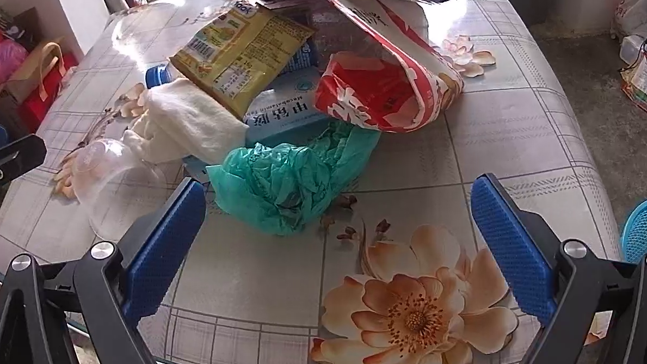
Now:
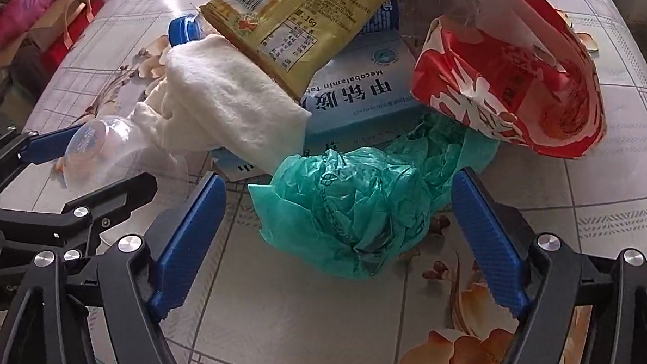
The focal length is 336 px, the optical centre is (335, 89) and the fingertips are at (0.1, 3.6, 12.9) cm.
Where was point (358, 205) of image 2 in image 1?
[273, 173]
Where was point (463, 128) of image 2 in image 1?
[351, 126]
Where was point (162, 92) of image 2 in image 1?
[144, 122]
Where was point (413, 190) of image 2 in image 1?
[309, 163]
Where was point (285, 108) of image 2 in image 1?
[231, 123]
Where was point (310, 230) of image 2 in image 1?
[246, 193]
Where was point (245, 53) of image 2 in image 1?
[203, 89]
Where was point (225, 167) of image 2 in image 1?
[193, 170]
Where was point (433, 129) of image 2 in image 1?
[336, 132]
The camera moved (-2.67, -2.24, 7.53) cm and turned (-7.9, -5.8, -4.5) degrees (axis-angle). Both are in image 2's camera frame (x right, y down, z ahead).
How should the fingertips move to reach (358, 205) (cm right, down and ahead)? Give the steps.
Same point in image 1: (273, 173)
Lens distortion: small
Corrected for the turn = (273, 173) rotated by (7.9, 5.8, 4.5) degrees = (304, 121)
Shift in y = 121 − 205 = -84 px
Pixels from centre = 121 − 89 = 32 px
Depth = (focal length × move down − pixels from centre × move ahead) ÷ shift = (336 × (-2.24) − 32 × 7.53) ÷ (-84) = (-752.64 − 240.96) ÷ (-84) = -993.6 ÷ (-84) = 11.8 cm
Right of the camera = (x − centre x) × depth ÷ focal length = (358 − 335) × 11.8 ÷ 336 = 0.8 cm
Down from the camera = (y − centre y) × depth ÷ focal length = (205 − 89) × 11.8 ÷ 336 = 4.1 cm
Offset = (right, down, depth) − fingertips = (0.8, 4.1, 11.8) − (0.1, 3.6, 12.9) = (0.7, 0.5, -1.1) cm
Between the fingers? yes
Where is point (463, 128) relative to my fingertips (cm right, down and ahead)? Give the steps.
Same point in image 1: (351, 126)
Lens distortion: too large to triangulate
Depth ≈ 14.8 cm
Right of the camera ≈ 6.0 cm
Down from the camera ≈ 1.8 cm
Offset = (right, down, depth) − fingertips = (6.0, 1.8, 14.8) − (0.1, 3.6, 12.9) = (5.9, -1.8, 1.9) cm
Between the fingers? no
